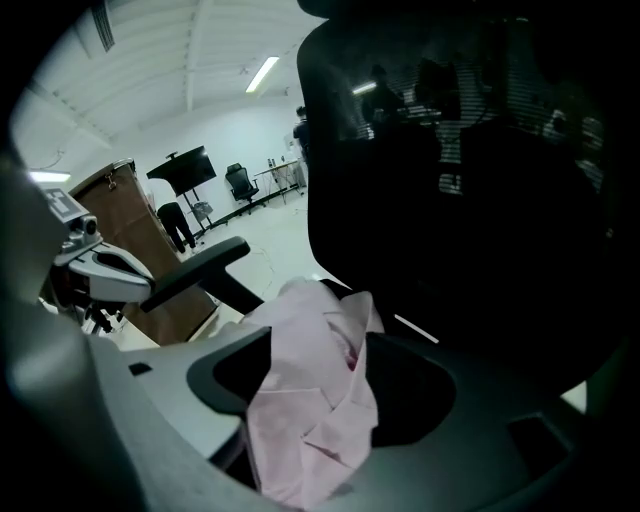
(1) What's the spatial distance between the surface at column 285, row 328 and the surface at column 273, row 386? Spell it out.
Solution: Three inches
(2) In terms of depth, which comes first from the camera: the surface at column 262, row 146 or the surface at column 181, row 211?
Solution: The surface at column 181, row 211
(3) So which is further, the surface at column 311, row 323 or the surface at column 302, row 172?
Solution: The surface at column 302, row 172
